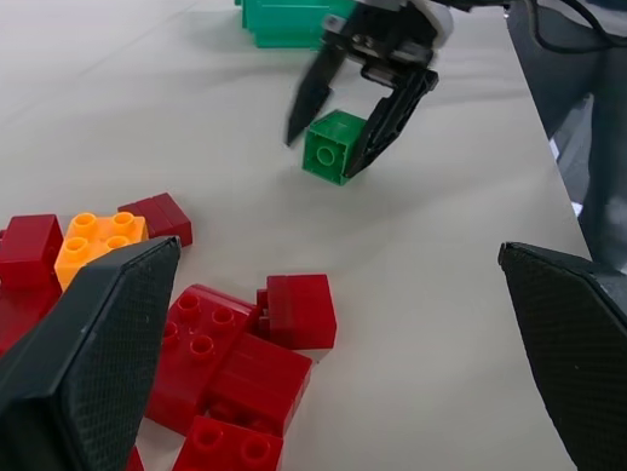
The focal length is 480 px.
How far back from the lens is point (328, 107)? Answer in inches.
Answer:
approximately 14.7 in
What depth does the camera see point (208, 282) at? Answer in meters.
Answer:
approximately 0.221 m
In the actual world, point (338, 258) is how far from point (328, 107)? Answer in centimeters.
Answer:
approximately 17.5 cm
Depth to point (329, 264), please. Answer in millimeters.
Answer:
approximately 235 mm
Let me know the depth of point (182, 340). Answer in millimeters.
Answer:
approximately 180 mm
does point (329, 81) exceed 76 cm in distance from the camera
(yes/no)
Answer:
no
